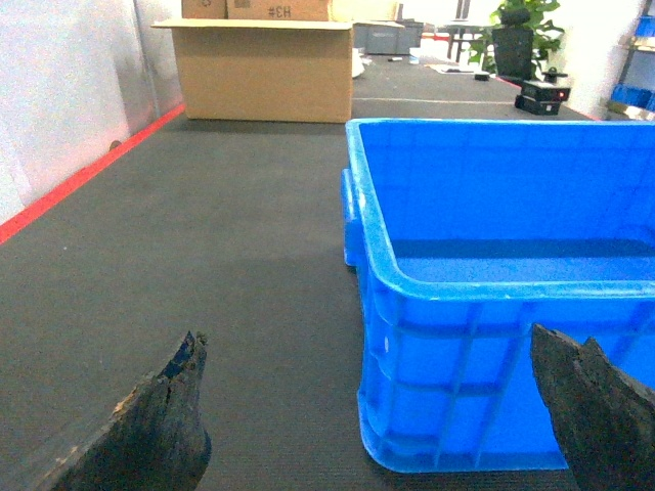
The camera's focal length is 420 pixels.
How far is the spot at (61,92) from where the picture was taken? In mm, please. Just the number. 762
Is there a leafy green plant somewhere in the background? Yes, there is a leafy green plant near the top right.
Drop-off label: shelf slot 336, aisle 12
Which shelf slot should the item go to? Shelf slot 336
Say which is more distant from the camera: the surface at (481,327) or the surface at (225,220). surface at (225,220)
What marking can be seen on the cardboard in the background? The cardboard has dark printed characters on it that appear upside down.
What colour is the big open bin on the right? The big open bin is bright blue.
